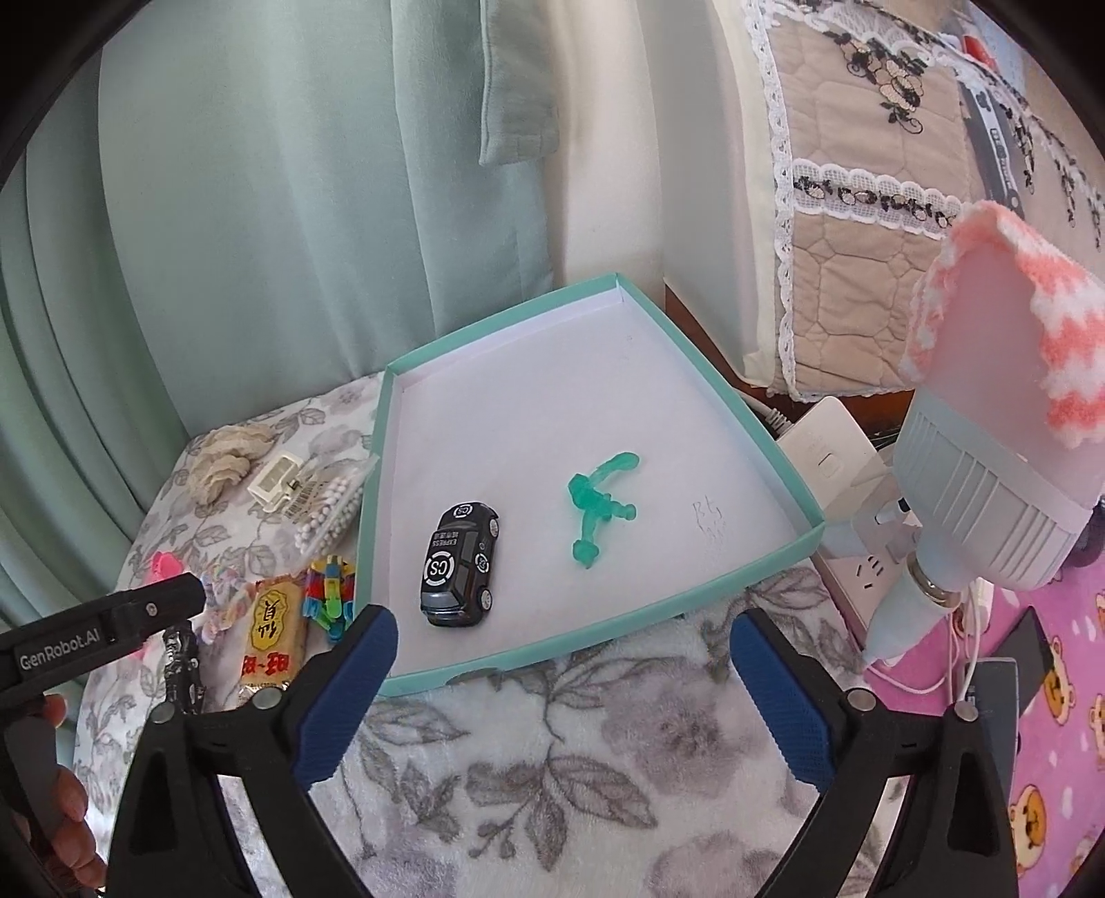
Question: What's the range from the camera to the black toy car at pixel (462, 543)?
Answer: 20.9 centimeters

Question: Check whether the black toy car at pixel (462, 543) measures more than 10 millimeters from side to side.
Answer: yep

